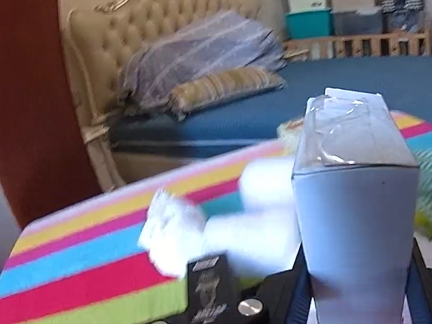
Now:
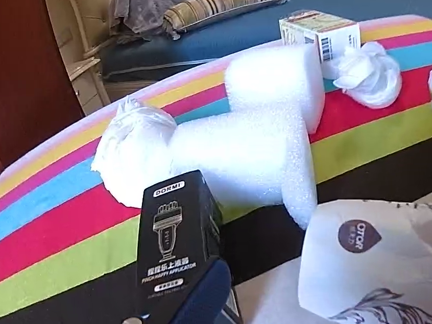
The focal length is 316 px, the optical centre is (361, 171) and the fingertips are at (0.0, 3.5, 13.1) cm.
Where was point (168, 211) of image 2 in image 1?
[208, 277]
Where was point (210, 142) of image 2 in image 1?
[236, 232]
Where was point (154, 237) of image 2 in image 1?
[197, 295]
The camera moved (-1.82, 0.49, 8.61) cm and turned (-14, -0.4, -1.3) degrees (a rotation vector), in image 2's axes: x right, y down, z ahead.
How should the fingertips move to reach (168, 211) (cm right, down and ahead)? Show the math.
In image 1: (208, 277)
Lens distortion: significant, but it mostly cancels in the depth
With the camera's turn undone = (208, 277) rotated by (14, 0.4, 1.3) degrees = (217, 193)
Parallax in x = 217 - 168 = 49 px
Pixels from centre = 217 - 361 = -144 px
Depth = (focal length * move right - pixels from centre * move ahead) / parallax = (316 * (-1.82) - (-144) * 8.61) / 49 = (-575.12 - (-1239.84)) / 49 = 664.72 / 49 = 13.6 cm
Right of the camera: about -9.7 cm
Down from the camera: about 2.0 cm
From the fingertips = (right, down, depth) - fingertips = (-9.7, 2.0, 13.6) - (0.0, 3.5, 13.1) = (-9.7, -1.5, 0.5) cm
Between the fingers? no
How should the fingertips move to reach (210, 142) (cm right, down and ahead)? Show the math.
In image 1: (236, 232)
Lens distortion: significant, but it mostly cancels in the depth
With the camera's turn undone = (236, 232) rotated by (14, 0.4, 1.3) degrees = (240, 151)
Parallax in x = 240 - 210 = 30 px
Pixels from centre = 240 - 361 = -121 px
Depth = (focal length * move right - pixels from centre * move ahead) / parallax = (316 * (-1.82) - (-121) * 8.61) / 30 = (-575.12 - (-1041.81)) / 30 = 466.69 / 30 = 15.6 cm
Right of the camera: about -8.2 cm
Down from the camera: about -1.6 cm
From the fingertips = (right, down, depth) - fingertips = (-8.2, -1.6, 15.6) - (0.0, 3.5, 13.1) = (-8.2, -5.1, 2.5) cm
Between the fingers? no
